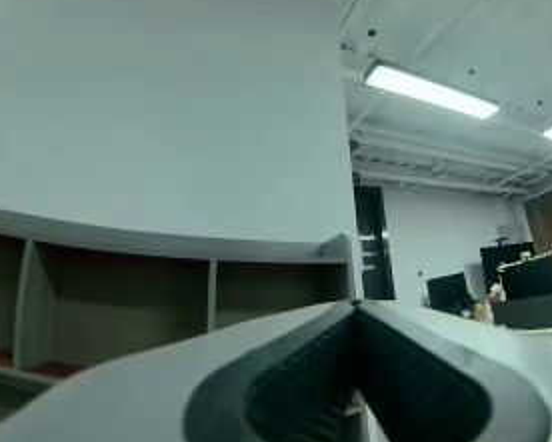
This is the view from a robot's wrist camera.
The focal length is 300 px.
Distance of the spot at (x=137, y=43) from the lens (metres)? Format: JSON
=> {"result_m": 0.73}
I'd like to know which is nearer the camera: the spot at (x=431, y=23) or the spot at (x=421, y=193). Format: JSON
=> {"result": "spot at (x=431, y=23)"}
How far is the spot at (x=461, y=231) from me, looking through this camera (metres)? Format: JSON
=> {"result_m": 3.87}
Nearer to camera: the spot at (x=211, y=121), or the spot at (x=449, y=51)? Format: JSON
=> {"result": "spot at (x=211, y=121)"}
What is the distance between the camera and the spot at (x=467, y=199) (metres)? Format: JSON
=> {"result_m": 4.05}
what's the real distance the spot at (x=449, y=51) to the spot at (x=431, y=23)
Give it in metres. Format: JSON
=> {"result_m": 0.35}
